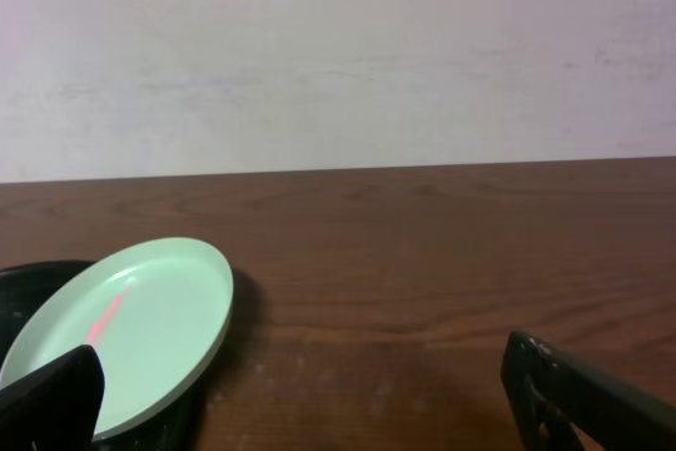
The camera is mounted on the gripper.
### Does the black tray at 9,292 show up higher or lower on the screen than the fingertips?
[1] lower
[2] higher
[2] higher

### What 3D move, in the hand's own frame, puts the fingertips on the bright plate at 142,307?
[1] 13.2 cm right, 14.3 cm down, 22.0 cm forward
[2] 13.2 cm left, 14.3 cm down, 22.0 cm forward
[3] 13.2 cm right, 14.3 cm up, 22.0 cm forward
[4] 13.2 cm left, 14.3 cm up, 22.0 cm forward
[2] 13.2 cm left, 14.3 cm down, 22.0 cm forward

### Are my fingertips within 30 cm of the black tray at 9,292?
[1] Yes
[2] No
[2] No

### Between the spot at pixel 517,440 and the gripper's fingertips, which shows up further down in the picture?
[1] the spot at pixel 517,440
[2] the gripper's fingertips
[1] the spot at pixel 517,440

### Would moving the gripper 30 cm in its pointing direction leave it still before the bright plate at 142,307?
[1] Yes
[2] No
[2] No

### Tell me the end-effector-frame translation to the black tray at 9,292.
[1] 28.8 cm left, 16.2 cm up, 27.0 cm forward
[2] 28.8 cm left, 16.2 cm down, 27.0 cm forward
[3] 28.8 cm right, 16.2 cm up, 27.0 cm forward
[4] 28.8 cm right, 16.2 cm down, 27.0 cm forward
[2] 28.8 cm left, 16.2 cm down, 27.0 cm forward

